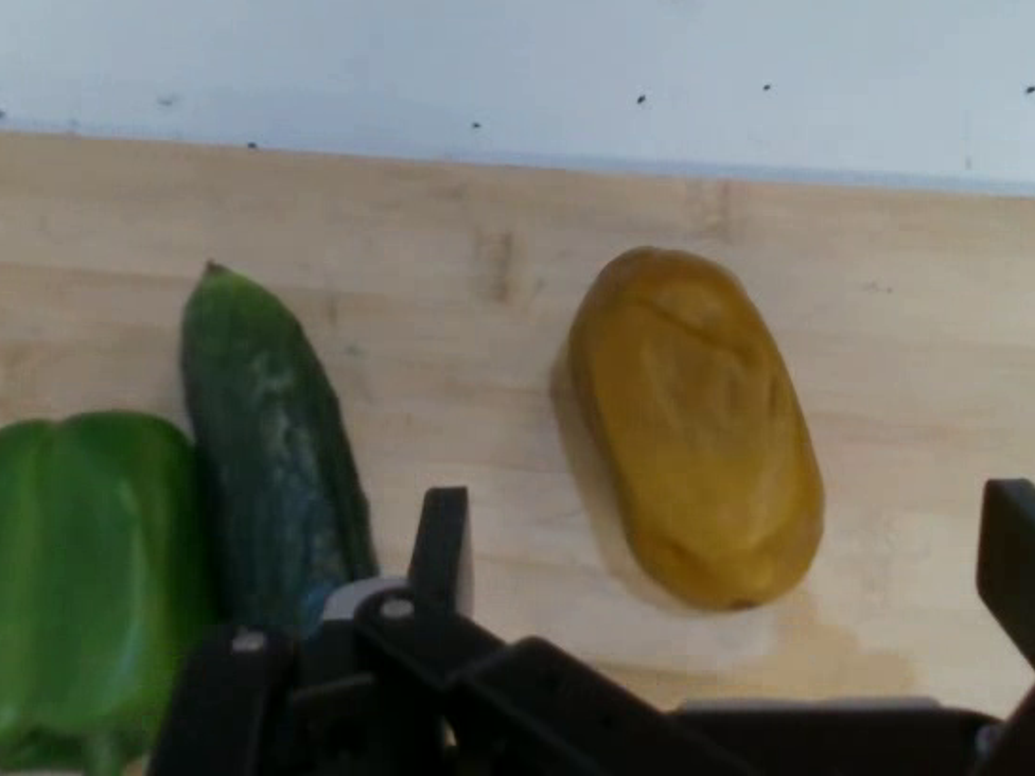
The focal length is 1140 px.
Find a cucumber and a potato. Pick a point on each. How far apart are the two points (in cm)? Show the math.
Cucumber: at (273, 445), depth ≈ 28.3 cm
Potato: at (695, 424), depth ≈ 26.0 cm
Gap across the image ≈ 10.1 cm
Depth gap = 28.3 − 26.0 = 2.3 cm
Distance = √(gap across the image² + depth gap²) = √(10.1² + 2.3²) = 10.4 cm
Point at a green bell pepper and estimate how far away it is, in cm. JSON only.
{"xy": [61, 578], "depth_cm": 25.6}
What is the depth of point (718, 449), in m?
0.258
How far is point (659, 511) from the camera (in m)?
0.260
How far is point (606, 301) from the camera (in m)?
0.282
